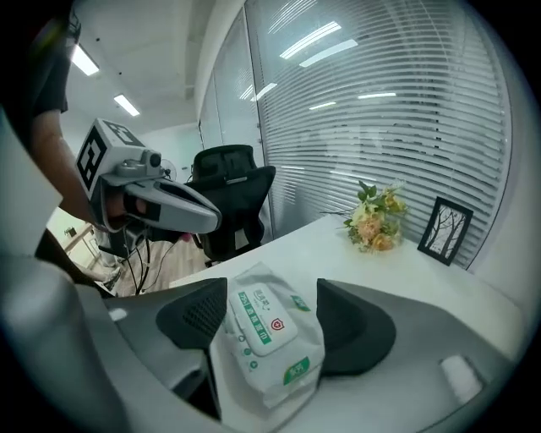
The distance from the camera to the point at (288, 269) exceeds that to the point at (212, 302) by 7.8 inches.
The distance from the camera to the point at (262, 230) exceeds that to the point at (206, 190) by 20.9 inches.
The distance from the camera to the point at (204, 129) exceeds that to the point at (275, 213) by 68.7 inches.
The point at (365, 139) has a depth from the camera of 13.1 inches.
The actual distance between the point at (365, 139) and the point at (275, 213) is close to 31.4 inches.
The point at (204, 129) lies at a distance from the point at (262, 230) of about 134.3 inches.
